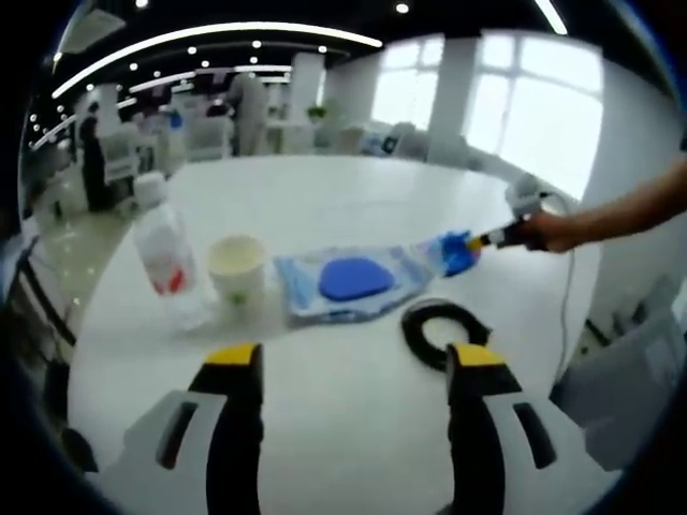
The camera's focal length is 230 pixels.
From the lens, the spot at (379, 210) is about 55.1 centimeters away.
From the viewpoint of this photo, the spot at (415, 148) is 227.0 centimeters away.
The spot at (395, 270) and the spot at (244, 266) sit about 21.7 centimeters from each other.
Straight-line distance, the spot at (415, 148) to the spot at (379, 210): 210.7 centimeters.
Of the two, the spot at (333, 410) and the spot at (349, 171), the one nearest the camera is the spot at (333, 410).
